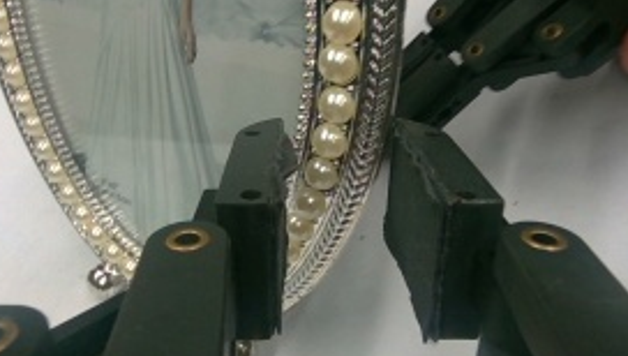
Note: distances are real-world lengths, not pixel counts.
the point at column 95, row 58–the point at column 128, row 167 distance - 35 mm.
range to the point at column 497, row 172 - 192 mm.
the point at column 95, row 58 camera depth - 152 mm.
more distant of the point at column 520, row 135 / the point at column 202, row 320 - The point at column 520, row 135.
